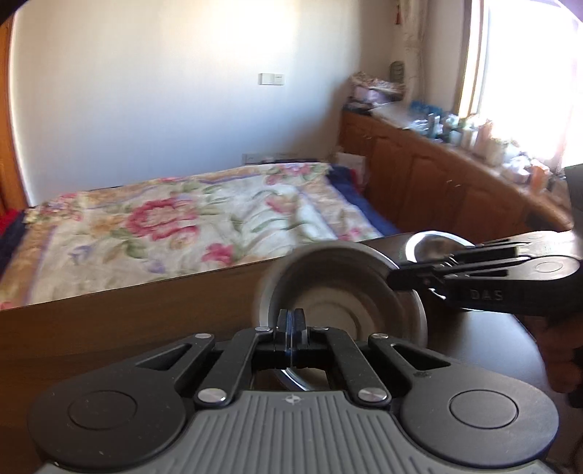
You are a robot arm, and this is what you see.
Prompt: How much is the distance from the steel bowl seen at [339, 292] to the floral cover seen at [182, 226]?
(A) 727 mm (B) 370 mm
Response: A

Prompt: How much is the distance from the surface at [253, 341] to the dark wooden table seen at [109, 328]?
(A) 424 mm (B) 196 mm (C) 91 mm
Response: B

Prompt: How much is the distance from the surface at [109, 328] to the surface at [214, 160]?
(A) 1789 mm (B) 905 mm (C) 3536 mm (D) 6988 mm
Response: A

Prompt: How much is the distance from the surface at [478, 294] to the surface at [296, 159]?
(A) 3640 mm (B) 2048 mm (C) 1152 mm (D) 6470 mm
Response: B

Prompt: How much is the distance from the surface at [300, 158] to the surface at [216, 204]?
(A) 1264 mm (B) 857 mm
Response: A

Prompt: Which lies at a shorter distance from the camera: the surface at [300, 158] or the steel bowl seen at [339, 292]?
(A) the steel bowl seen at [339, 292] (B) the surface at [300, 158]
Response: A

